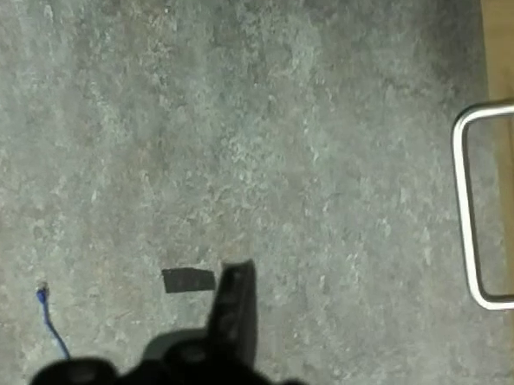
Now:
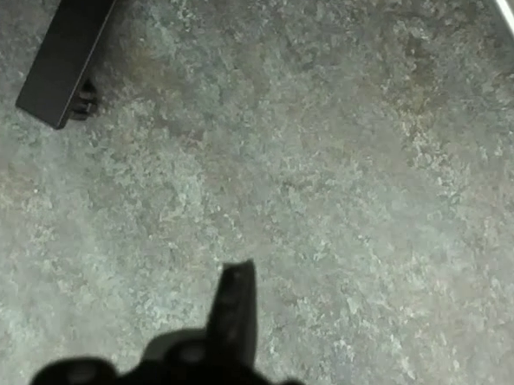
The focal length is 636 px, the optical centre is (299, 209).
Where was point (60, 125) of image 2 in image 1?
out of view
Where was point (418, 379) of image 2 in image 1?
[430, 268]
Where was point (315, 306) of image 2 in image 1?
[371, 187]
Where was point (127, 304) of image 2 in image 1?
[214, 135]
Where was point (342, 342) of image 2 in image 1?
[382, 222]
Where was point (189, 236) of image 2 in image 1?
[289, 95]
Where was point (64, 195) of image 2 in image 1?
[191, 22]
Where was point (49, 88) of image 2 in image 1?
out of view
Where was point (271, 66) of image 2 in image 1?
out of view
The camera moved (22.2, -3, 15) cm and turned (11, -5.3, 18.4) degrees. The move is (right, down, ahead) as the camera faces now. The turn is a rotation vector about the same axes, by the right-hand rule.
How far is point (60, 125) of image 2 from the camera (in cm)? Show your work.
In image 1: out of view, so can't triangulate
Depth by eye ~ 87.8 cm
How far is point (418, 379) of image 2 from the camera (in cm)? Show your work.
In image 1: (430, 268)
Lens distortion: small
Without the rotation = (430, 268) rotated by (-11, 5.3, -18.4) degrees = (530, 338)
Shift in x = 530 - 418 = 112 px
Pixels from centre = 530 - 299 = 231 px
Depth = (focal length * move right - pixels from centre * move ahead) / shift = (636 * 22.2 - 231 * 15) / 112 = (14119.2 - 3465) / 112 = 10654.2 / 112 = 95.1 cm
